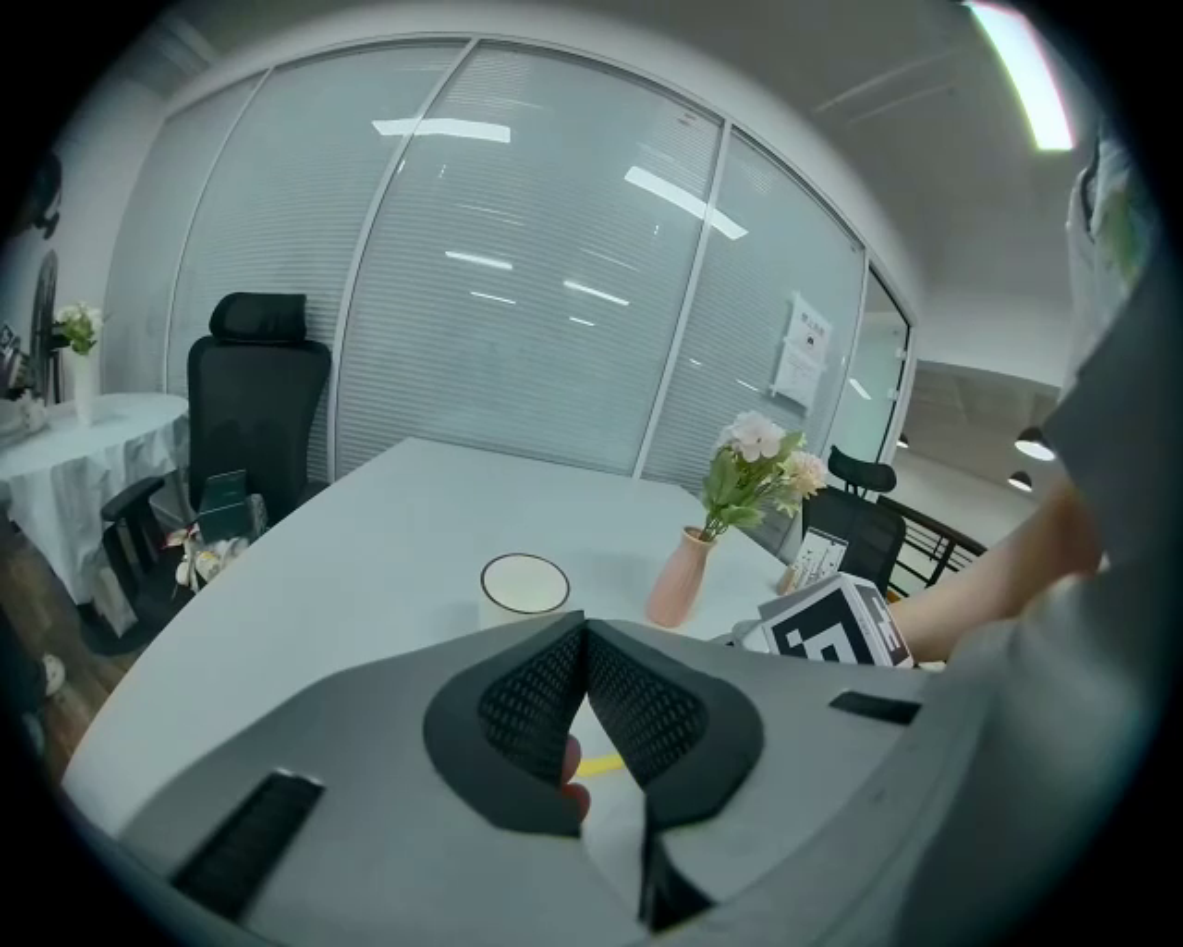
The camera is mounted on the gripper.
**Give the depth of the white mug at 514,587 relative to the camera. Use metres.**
0.25 m

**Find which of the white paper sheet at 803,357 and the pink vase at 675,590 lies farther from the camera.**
The white paper sheet

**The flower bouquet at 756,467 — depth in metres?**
0.28 m

